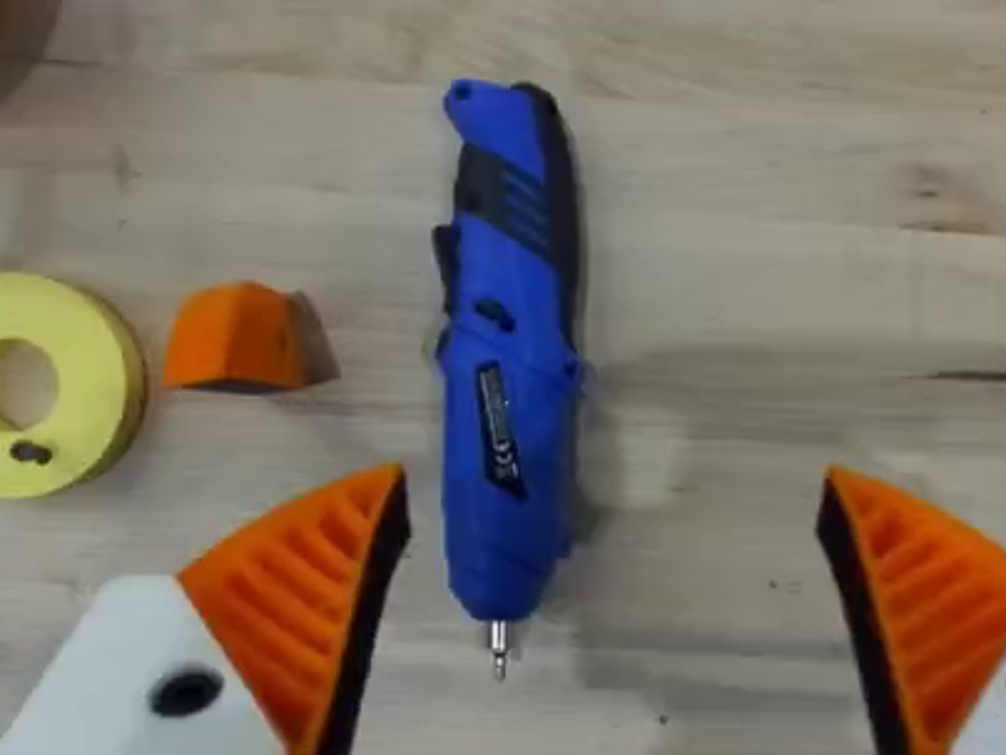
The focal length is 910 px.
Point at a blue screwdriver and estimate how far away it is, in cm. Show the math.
Pixel: (511, 237)
Opposite edges: (446, 379), (581, 379)
Size in pixels = 581 - 446 = 135 px
True size ≈ 5.1 cm
Depth = focal length × true size / size in pixels = 910 × 5.1 / 135 = 34.4 cm
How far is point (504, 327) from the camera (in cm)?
33.7
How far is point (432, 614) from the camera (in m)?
0.377
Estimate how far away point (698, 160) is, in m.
0.376
